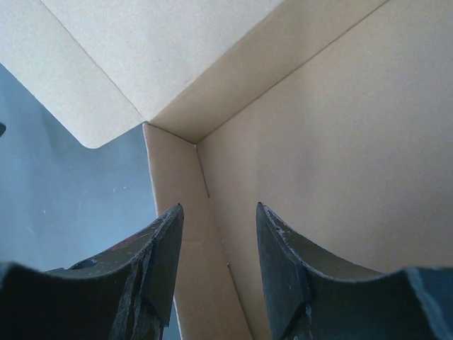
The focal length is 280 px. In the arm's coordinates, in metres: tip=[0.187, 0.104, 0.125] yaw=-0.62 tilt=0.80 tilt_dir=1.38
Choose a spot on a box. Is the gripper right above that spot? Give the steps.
Box: at (316, 116)
Going straight down, the gripper lands at: (269, 175)
Error right in the image ≈ 0.038 m
Error up in the image ≈ 0.053 m
Image right, in the arm's axes = (cos(yaw), sin(yaw)) = (cos(-0.62), sin(-0.62)) = (0.814, -0.581)
Image up, in the arm's axes = (-sin(yaw), cos(yaw)) = (0.581, 0.814)
Move = error right × image right + error up × image up = 0.038 × (0.814, -0.581) + 0.053 × (0.581, 0.814) = (0.062, 0.021) m
New position = tip + move = (0.187, 0.104) + (0.062, 0.021) = (0.249, 0.125) m
Length of the move = √(0.062² + 0.021²) = 0.065 m
Lined up (within 0.02 m)? 0.065 ≥ 0.02, so no
